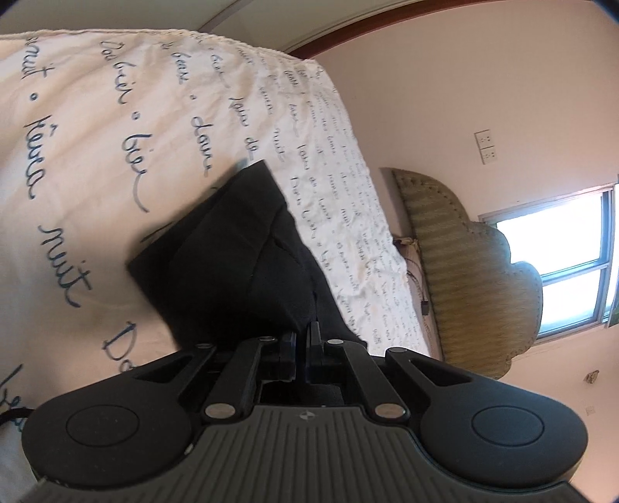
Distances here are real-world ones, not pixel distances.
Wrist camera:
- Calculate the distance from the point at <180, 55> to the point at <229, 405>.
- 10.2 in.
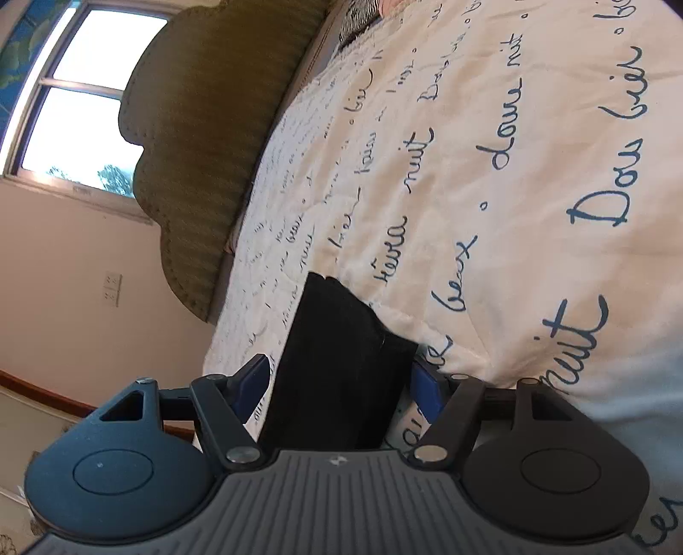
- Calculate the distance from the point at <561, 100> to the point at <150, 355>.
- 69.4 in.
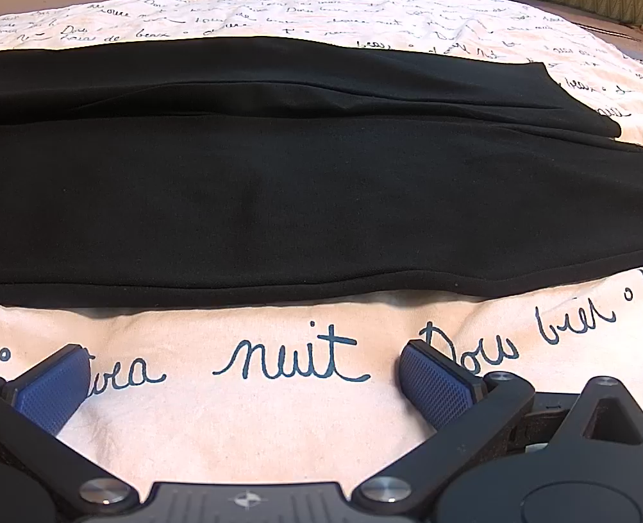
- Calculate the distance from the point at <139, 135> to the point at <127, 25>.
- 14.3 in.
